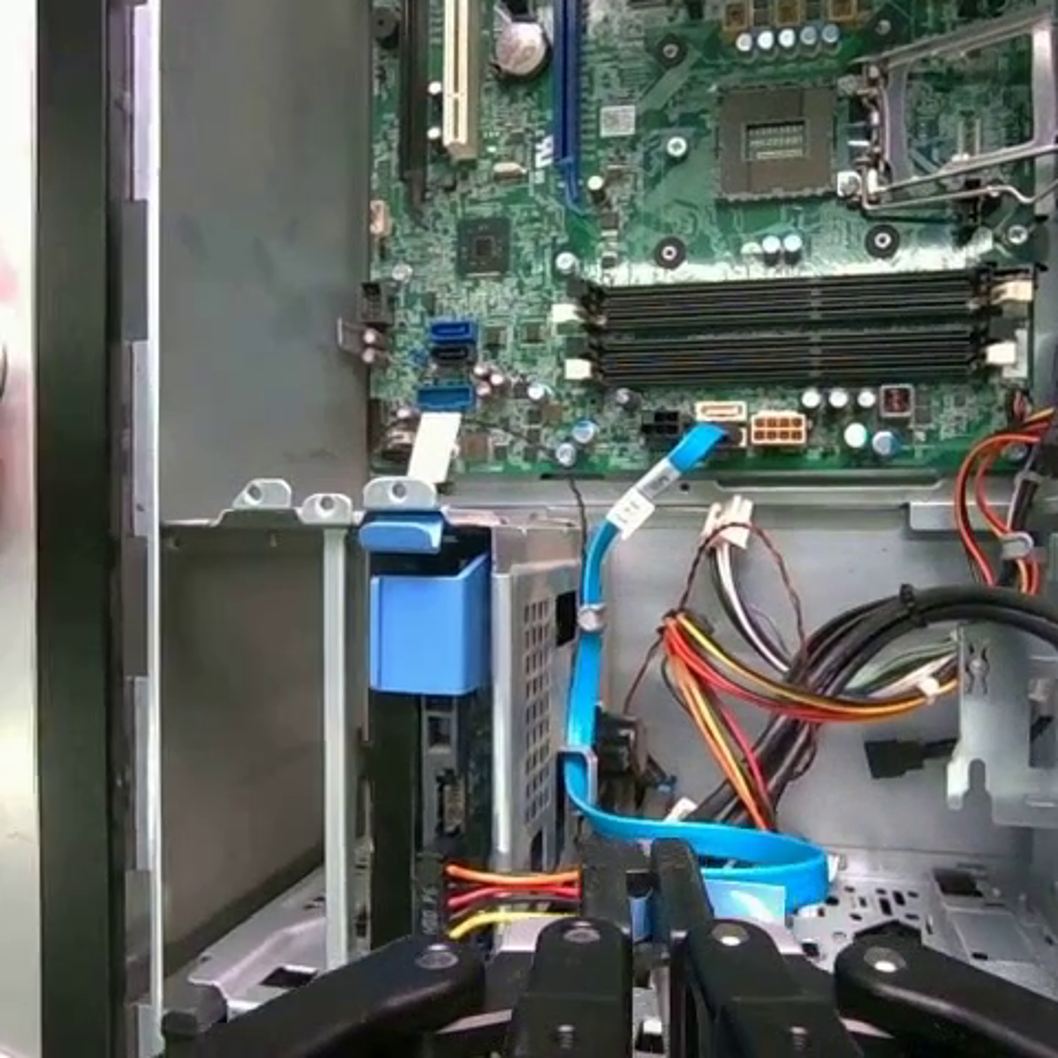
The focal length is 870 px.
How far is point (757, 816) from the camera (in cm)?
26.0
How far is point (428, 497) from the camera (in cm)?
19.2
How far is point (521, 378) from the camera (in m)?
0.34
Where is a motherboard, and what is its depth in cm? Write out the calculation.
Position in the image: (662, 214)
Endpoints: (371, 238), (1037, 238)
Size in pixels = 1037 - 371 = 666 px
Actual size: about 24.6 cm
Distance = focal length * actual size / size in pixels = 870 * 24.6 / 666 = 32.1 cm
